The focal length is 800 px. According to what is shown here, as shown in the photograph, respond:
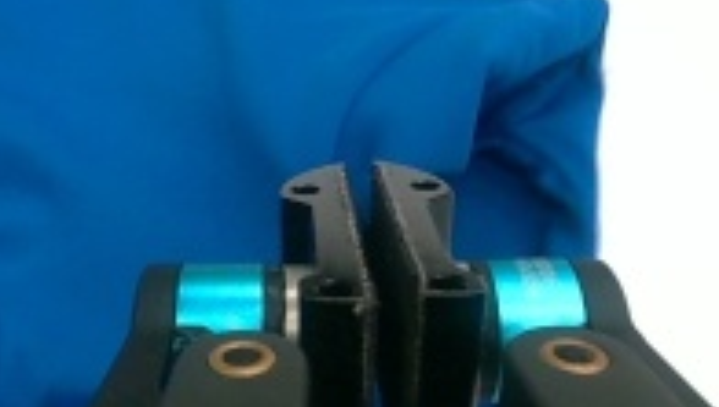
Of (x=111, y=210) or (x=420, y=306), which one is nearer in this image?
(x=420, y=306)

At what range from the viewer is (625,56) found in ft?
0.622

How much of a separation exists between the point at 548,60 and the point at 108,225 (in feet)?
0.328

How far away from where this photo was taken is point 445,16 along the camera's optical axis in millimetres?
178

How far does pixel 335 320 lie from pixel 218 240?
0.088 m

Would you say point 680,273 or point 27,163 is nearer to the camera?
point 680,273

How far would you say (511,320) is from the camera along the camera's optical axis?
0.086m

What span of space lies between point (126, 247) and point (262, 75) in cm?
5.0

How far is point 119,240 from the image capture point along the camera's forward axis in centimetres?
16.7

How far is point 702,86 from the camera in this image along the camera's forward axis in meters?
0.182

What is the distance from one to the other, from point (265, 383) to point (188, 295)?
2.3 cm

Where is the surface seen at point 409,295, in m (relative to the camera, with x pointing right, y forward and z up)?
(0.005, 0.088, -0.010)

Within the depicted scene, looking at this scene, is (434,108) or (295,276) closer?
(295,276)

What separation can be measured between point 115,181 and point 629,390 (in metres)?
0.134

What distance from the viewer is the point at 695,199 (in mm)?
166

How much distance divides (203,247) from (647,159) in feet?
0.309

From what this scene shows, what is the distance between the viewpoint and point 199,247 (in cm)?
16.6

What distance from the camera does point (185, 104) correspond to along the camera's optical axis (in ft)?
0.615

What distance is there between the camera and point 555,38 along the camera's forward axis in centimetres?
17.4

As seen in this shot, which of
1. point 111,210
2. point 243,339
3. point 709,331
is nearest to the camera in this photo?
point 243,339

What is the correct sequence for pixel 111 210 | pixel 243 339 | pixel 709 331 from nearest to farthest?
pixel 243 339 → pixel 709 331 → pixel 111 210

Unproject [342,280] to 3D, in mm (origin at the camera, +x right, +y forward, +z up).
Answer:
(-2, 86, -8)

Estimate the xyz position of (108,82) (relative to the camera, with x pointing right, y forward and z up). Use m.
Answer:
(-0.063, 0.194, 0.030)
